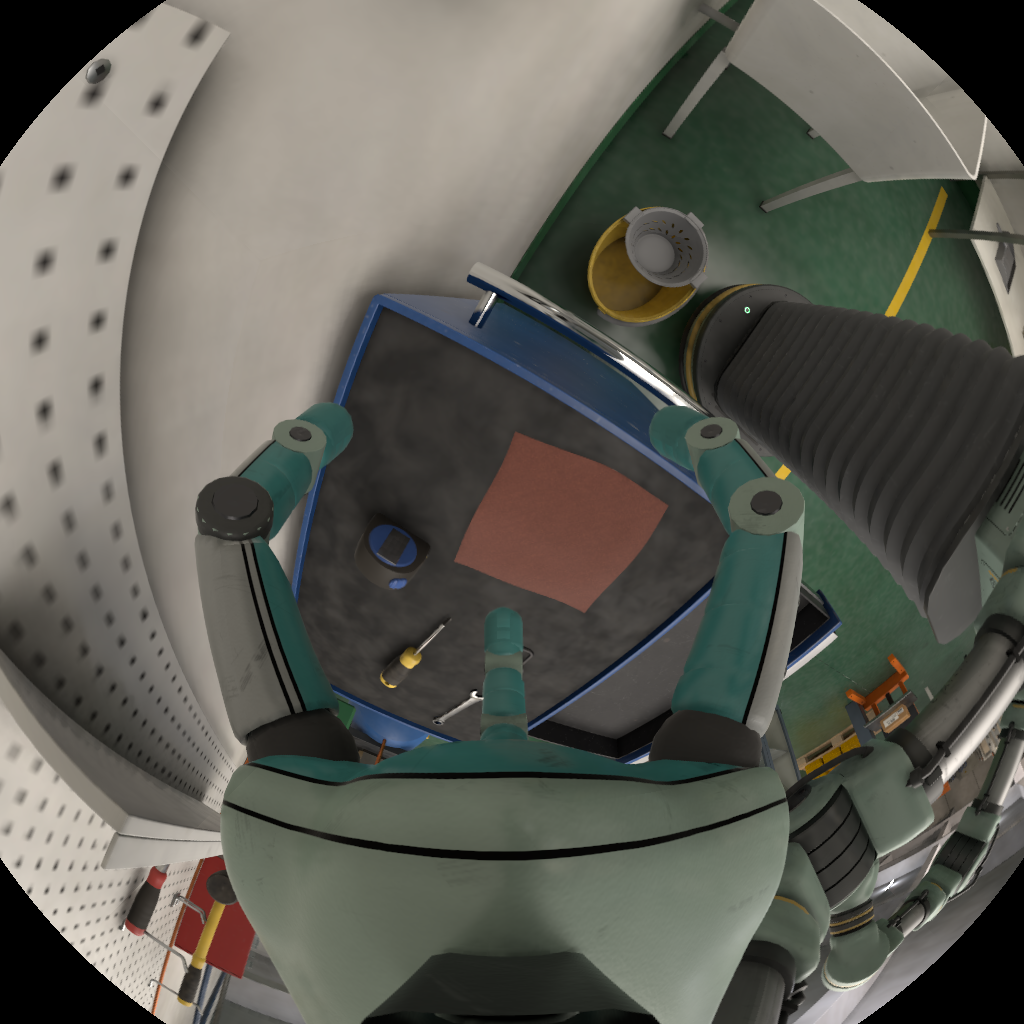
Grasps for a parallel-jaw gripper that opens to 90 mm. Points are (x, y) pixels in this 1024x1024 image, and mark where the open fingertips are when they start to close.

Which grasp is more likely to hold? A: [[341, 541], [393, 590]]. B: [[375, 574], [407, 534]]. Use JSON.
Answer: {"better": "B", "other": "slips"}

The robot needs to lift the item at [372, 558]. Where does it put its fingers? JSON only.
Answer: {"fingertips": [[353, 537], [423, 576]]}

